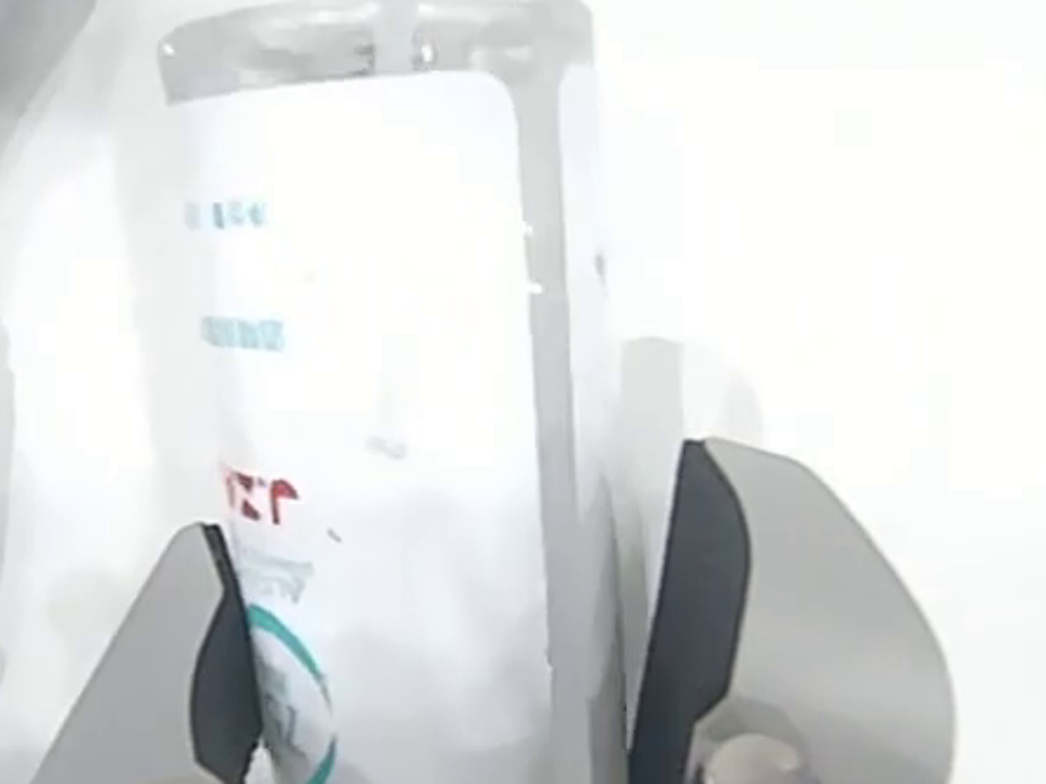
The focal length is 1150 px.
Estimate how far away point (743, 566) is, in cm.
10.2
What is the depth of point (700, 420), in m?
0.136
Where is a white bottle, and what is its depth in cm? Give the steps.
Pixel: (392, 161)
Edges: (233, 554), (611, 524)
Span in the image = √((611 − 233)² + (554 − 524)²) = 379 px
Real span ≈ 3.5 cm
Distance = focal length × real span / span in the image = 1150 × 3.5 / 379 = 10.6 cm
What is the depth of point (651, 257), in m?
0.130
